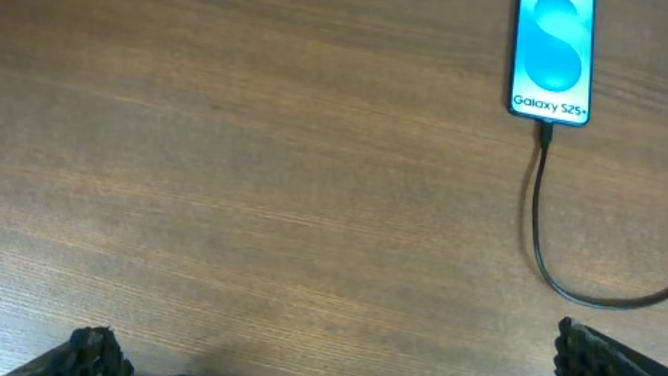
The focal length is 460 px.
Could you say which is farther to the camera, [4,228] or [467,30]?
[467,30]

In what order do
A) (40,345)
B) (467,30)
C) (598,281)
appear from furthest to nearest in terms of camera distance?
(467,30), (598,281), (40,345)

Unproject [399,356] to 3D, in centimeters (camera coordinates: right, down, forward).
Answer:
(5.2, 13.4, 36.5)

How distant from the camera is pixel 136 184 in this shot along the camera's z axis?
14.93 inches

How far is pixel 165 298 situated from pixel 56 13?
0.267 m

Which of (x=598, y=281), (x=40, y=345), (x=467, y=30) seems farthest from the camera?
(x=467, y=30)

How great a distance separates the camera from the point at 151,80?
0.399 metres

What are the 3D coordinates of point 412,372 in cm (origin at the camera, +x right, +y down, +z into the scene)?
(6.2, 14.6, 36.3)

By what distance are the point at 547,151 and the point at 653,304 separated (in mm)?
158

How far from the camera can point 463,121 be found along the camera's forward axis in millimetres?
411

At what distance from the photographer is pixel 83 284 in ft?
1.182

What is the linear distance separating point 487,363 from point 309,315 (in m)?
0.149

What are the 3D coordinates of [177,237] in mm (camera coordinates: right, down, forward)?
(-125, 39, 373)

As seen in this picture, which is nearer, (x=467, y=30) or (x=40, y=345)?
(x=40, y=345)

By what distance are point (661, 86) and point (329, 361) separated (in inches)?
15.77

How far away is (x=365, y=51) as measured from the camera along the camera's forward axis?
41.8 cm

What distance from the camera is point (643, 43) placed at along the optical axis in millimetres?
442

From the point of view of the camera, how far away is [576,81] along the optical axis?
1.369 ft

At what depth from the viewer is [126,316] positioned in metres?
0.358

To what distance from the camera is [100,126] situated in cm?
38.7

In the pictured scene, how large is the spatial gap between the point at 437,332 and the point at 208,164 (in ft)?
0.763

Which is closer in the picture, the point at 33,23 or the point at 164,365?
the point at 164,365

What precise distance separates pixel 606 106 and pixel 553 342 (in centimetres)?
22.2
